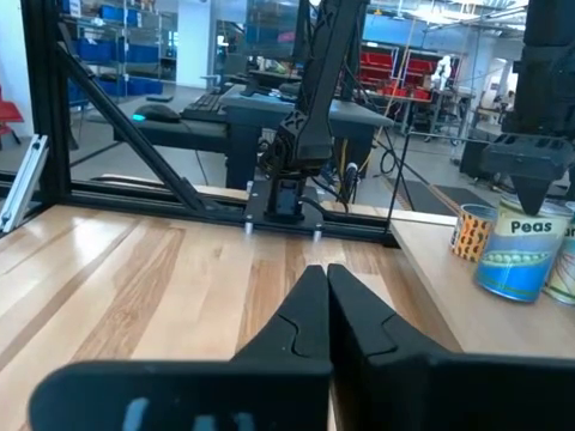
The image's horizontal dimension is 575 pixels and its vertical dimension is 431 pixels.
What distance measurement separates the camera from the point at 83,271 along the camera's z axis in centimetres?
44.1

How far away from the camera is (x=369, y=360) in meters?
0.06

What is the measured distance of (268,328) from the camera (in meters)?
0.07

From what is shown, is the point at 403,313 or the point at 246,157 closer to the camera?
the point at 403,313

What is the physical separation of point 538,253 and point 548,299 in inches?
2.61

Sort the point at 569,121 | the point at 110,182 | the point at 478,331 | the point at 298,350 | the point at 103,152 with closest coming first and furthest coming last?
the point at 298,350, the point at 569,121, the point at 478,331, the point at 110,182, the point at 103,152

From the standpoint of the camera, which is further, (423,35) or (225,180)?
(423,35)

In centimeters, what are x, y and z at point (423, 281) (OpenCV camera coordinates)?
(15.7, 7.7, 45.0)

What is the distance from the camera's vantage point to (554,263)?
17.18 inches

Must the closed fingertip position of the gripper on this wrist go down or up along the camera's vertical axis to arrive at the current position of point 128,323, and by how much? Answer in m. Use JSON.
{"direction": "down", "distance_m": 0.086}

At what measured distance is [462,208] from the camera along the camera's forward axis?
0.51 metres

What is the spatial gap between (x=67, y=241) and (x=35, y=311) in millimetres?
154

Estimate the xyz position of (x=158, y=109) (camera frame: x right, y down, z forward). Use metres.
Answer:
(-0.340, -0.280, 1.015)

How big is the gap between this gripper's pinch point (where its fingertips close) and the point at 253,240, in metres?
0.47

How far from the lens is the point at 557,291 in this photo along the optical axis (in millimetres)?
432

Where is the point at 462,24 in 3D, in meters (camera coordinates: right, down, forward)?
(1.687, -1.839, 3.736)

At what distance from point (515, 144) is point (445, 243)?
257 millimetres

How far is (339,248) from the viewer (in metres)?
0.59

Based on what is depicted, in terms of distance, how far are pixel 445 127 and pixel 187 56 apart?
279.2cm

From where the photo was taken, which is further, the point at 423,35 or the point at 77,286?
the point at 423,35

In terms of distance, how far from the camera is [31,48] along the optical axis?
51.2 cm

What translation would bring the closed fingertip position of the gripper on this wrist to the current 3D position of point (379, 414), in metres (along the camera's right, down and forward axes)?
(0.005, 0.010, -0.052)

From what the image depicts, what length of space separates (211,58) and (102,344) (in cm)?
413.7

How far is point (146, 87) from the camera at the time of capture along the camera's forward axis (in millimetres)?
4186

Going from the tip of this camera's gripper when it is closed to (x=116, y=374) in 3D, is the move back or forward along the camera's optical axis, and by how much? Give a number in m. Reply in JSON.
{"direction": "back", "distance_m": 0.076}

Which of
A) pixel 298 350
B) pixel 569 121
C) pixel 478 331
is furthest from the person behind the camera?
pixel 478 331

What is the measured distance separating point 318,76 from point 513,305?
36.0cm
